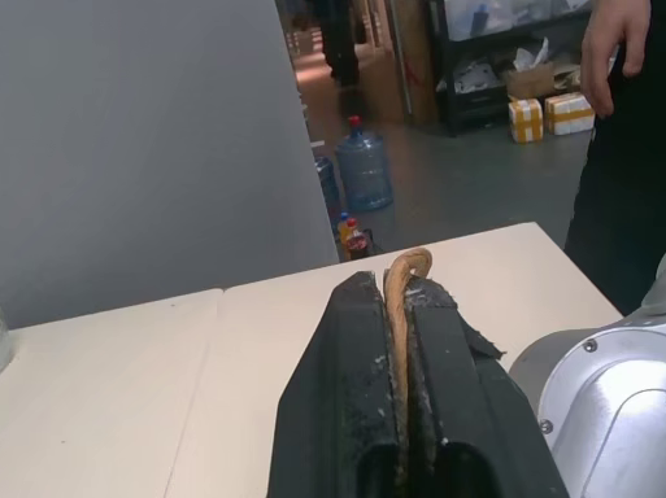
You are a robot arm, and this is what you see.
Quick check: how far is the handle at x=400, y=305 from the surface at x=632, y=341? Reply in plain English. Roughly 107 mm in a straight line.
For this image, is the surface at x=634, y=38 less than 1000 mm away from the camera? Yes.
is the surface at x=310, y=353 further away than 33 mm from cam Yes.
